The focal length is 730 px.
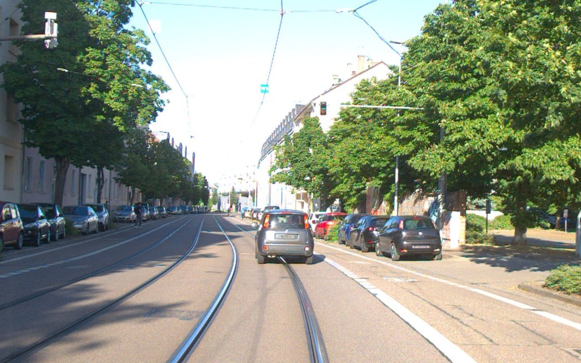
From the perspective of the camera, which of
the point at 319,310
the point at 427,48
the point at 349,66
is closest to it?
the point at 319,310

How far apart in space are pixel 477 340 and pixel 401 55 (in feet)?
117

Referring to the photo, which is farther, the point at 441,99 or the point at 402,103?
the point at 402,103

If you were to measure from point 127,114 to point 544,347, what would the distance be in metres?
28.9

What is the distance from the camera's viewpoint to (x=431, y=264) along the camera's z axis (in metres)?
22.5

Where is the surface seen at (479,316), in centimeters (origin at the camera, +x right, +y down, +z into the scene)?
(281, 191, 1065)

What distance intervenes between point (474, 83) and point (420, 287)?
12778mm

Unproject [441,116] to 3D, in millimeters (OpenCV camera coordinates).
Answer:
(5646, -2324, 27056)

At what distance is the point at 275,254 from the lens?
65.7ft

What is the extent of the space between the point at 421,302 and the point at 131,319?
4.87 metres

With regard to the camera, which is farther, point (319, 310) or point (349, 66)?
point (349, 66)

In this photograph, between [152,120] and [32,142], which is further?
[32,142]

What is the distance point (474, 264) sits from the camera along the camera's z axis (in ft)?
71.1

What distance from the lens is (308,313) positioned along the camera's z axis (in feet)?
36.8

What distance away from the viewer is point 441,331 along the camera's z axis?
9.11 metres

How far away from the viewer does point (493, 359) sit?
24.0 feet

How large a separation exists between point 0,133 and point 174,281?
22728 mm

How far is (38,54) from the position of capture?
3259cm

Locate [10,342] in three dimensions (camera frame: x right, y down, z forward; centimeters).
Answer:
(-306, 169, 814)

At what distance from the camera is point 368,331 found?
30.4ft

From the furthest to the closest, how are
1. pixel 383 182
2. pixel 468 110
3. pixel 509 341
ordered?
pixel 383 182, pixel 468 110, pixel 509 341

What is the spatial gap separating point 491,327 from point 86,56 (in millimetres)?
28213

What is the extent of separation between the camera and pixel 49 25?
1772cm
